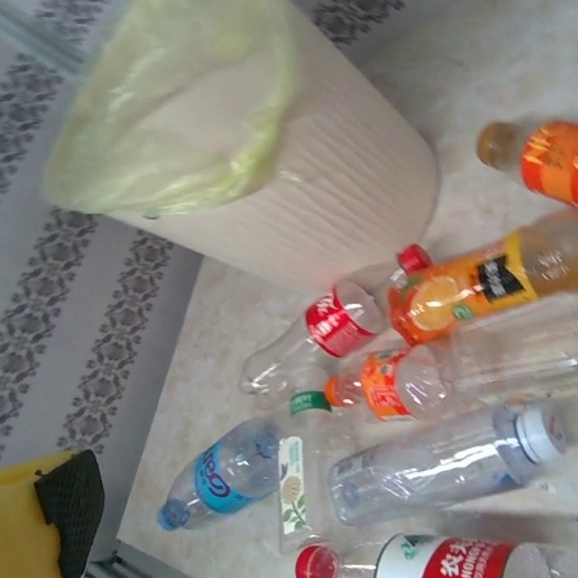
Question: Reading the picture as a north-up map, is the white cap at pixel 540,432 further south than the orange juice bottle at pixel 574,249?
Answer: yes

Question: If a waterline drawn on the image rose steadily from its bottom edge, which of the orange juice bottle at pixel 574,249 or the white cap at pixel 540,432 would it reach first?
Answer: the white cap

Question: Going by the picture, should the white cap at pixel 540,432 be shifted right or left to make it more off-centre?
Answer: right

Question: Are both of these false from the camera's view: 'the white cap at pixel 540,432 is right of the gripper' and 'the gripper is left of the white cap at pixel 540,432'?
Answer: no

Question: Which half, bottom or top, does the orange juice bottle at pixel 574,249 occupy after the frame is given a three-quarter turn clockwise?
Answer: top

